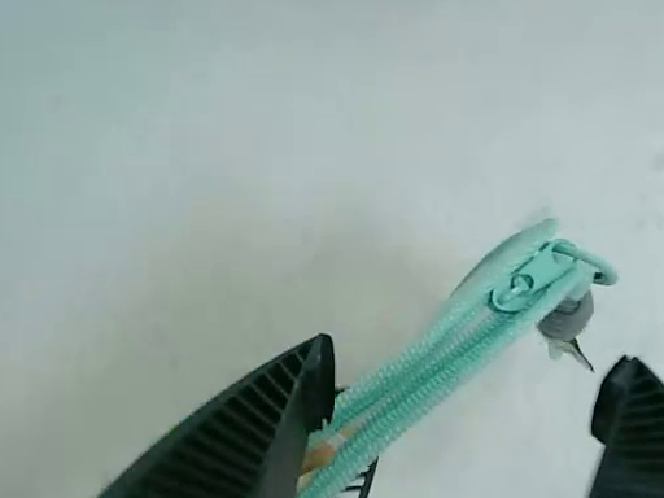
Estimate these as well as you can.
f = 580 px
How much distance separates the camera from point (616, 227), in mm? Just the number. 343
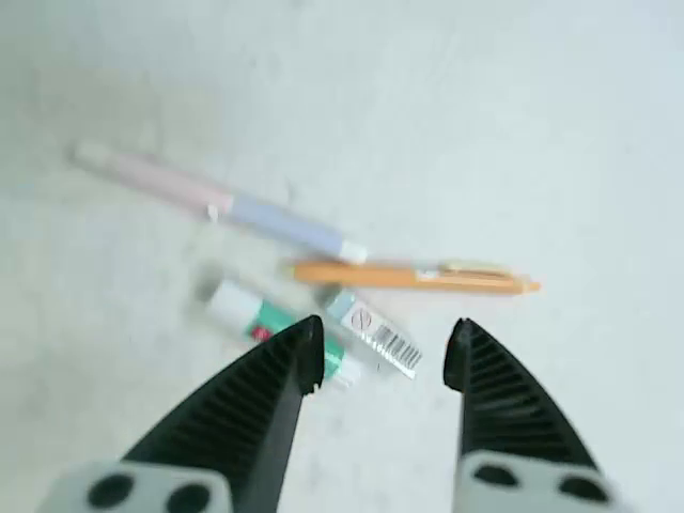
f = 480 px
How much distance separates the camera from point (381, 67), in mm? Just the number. 267
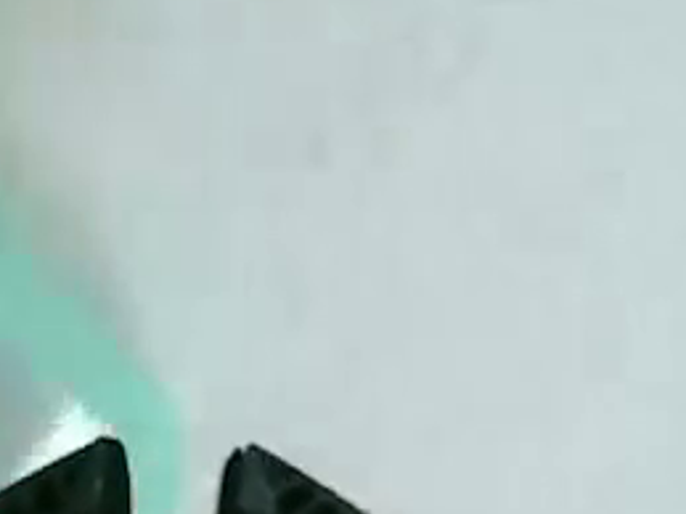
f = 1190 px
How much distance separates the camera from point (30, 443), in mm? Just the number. 205
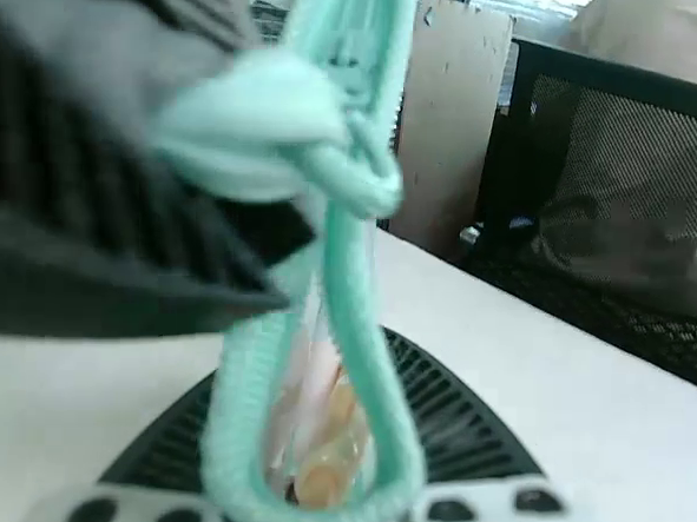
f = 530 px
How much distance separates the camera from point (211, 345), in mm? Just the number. 366
